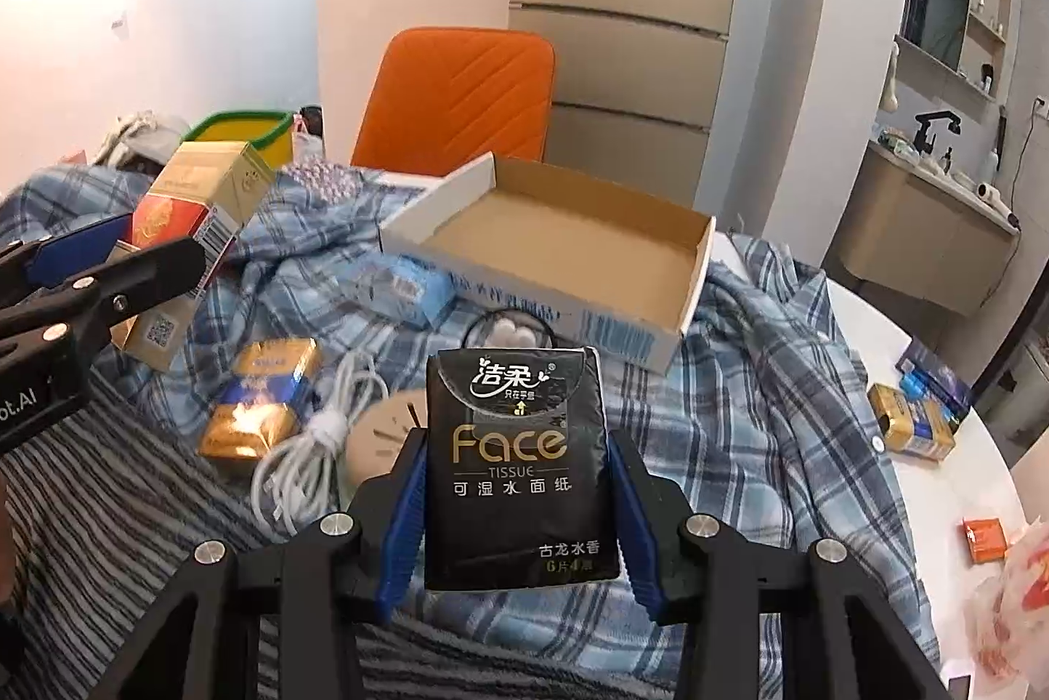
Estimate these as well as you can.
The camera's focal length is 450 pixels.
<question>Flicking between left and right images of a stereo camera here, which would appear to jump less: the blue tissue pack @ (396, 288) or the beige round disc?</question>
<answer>the blue tissue pack</answer>
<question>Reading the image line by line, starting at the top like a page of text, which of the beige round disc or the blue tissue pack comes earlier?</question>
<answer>the blue tissue pack</answer>
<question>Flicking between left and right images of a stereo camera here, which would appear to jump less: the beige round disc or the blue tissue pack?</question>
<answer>the blue tissue pack</answer>
